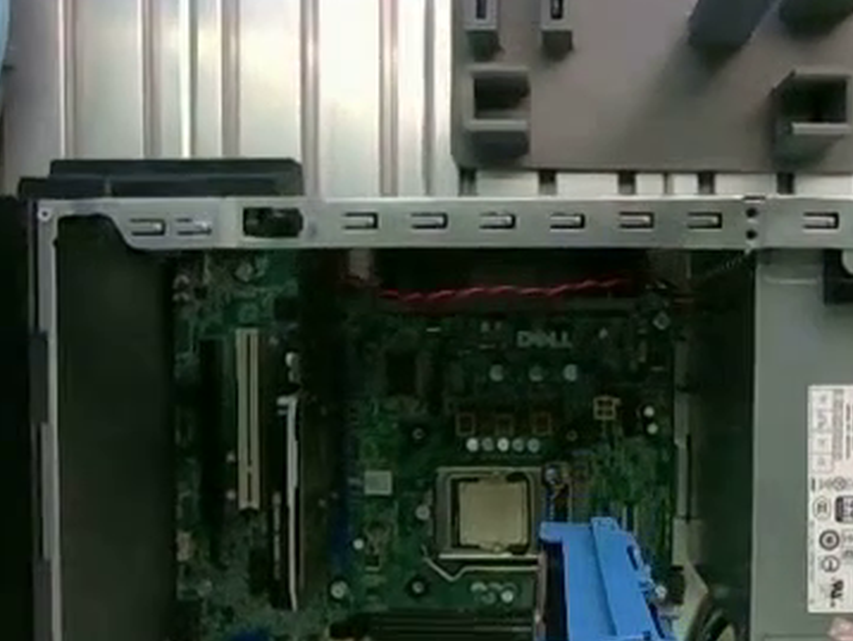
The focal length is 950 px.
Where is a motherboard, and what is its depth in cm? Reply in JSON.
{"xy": [384, 442], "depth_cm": 45.9}
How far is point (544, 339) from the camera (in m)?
0.46
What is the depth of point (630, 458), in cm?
46.0
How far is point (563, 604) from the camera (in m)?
0.20
